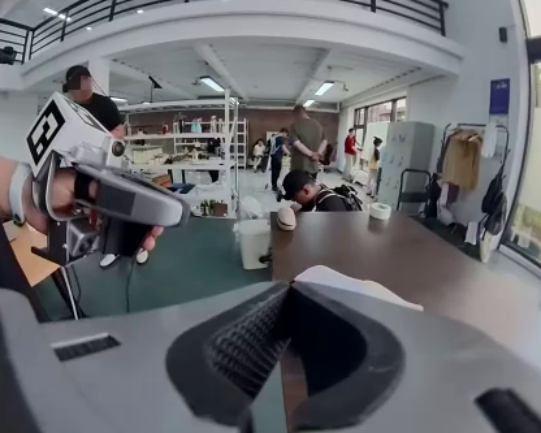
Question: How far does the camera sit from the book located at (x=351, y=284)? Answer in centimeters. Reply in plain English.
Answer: Seen from the camera, the book located at (x=351, y=284) lies at a depth of 50.9 cm.

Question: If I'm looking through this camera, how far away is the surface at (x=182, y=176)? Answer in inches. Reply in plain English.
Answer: In this image, the depth of the surface at (x=182, y=176) is roughly 205.1 in.

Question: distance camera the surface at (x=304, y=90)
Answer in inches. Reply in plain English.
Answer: The z-distance from the camera to the surface at (x=304, y=90) is 170.8 in.

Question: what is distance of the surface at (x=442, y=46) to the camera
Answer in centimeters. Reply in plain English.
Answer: From the viewpoint of this photo, the surface at (x=442, y=46) is 149.9 cm away.

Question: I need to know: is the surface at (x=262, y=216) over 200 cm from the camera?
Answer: Yep.

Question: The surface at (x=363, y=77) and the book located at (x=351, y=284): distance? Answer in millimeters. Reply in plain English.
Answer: The surface at (x=363, y=77) and the book located at (x=351, y=284) sit about 4887 mm from each other.

